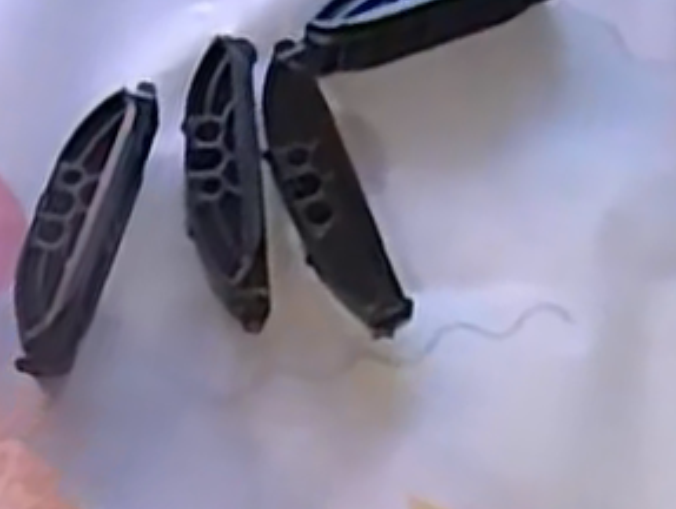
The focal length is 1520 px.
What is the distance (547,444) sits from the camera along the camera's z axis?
372 millimetres

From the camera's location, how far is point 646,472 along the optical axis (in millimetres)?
371

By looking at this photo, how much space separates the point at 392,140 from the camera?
1.334ft

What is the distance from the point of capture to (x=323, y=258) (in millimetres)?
376

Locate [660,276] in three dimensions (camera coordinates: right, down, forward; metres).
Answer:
(0.082, 0.005, 0.396)

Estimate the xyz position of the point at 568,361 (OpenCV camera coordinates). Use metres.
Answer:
(0.057, 0.026, 0.382)

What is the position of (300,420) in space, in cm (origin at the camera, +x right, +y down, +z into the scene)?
(-0.9, 4.0, 36.8)

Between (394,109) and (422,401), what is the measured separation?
0.08m

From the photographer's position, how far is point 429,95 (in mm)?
415

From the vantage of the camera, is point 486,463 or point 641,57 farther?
point 641,57

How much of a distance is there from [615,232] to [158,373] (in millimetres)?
124

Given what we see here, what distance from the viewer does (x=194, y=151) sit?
1.257ft

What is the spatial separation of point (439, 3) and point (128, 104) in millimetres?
91

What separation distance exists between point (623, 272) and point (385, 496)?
0.09 m

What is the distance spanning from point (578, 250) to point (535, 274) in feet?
0.04

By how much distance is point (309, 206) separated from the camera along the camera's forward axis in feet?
1.24

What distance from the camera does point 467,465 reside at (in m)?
0.37

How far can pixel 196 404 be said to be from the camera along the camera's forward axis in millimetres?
367

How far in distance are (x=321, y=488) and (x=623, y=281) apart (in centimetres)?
9.6
